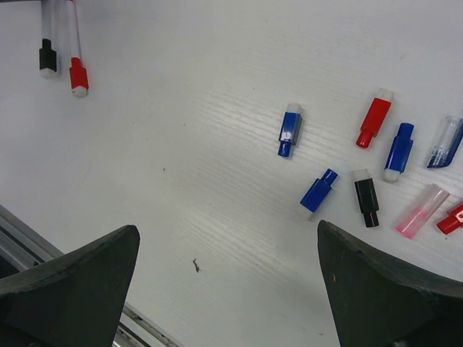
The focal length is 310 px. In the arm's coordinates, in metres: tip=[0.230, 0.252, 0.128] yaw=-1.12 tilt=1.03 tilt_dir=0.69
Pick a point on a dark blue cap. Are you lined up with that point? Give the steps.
Dark blue cap: at (320, 188)
Going straight down, the gripper lands at: (280, 227)
Gap right in the image ≈ 0.034 m
Gap up in the image ≈ 0.028 m
Image right, in the arm's axes = (cos(yaw), sin(yaw)) = (cos(-1.12), sin(-1.12)) = (0.436, -0.900)
Image up, in the arm's axes = (-sin(yaw), cos(yaw)) = (0.900, 0.436)
Move = gap right · image right + gap up · image up = 0.034 · (0.436, -0.900) + 0.028 · (0.900, 0.436) = (0.040, -0.018) m
Target = tip + move = (0.230, 0.252) + (0.040, -0.018) = (0.270, 0.234) m
Distance to move = √(0.040² + (-0.018)²) = 0.044 m
Lined up (within 0.02 m)? 0.044 ≥ 0.02, so no
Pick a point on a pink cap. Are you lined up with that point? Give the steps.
Pink cap: at (434, 195)
Going straight down, the gripper lands at: (280, 227)
Gap right in the image ≈ 0.105 m
Gap up in the image ≈ 0.019 m
Image right, in the arm's axes = (cos(yaw), sin(yaw)) = (cos(-1.12), sin(-1.12)) = (0.436, -0.900)
Image up, in the arm's axes = (-sin(yaw), cos(yaw)) = (0.900, 0.436)
Move = gap right · image right + gap up · image up = 0.105 · (0.436, -0.900) + 0.019 · (0.900, 0.436) = (0.063, -0.086) m
Target = tip + move = (0.230, 0.252) + (0.063, -0.086) = (0.293, 0.166) m
Distance to move = √(0.063² + (-0.086)²) = 0.107 m
Lined up (within 0.02 m)? 0.107 ≥ 0.02, so no
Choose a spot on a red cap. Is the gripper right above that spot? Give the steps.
Red cap: at (450, 224)
Going straight down, the gripper lands at: (280, 227)
Gap right in the image ≈ 0.112 m
Gap up in the image ≈ 0.001 m
Image right, in the arm's axes = (cos(yaw), sin(yaw)) = (cos(-1.12), sin(-1.12)) = (0.436, -0.900)
Image up, in the arm's axes = (-sin(yaw), cos(yaw)) = (0.900, 0.436)
Move = gap right · image right + gap up · image up = 0.112 · (0.436, -0.900) + 0.001 · (0.900, 0.436) = (0.050, -0.100) m
Target = tip + move = (0.230, 0.252) + (0.050, -0.100) = (0.280, 0.152) m
Distance to move = √(0.050² + (-0.100)²) = 0.112 m
Lined up (within 0.02 m)? 0.112 ≥ 0.02, so no
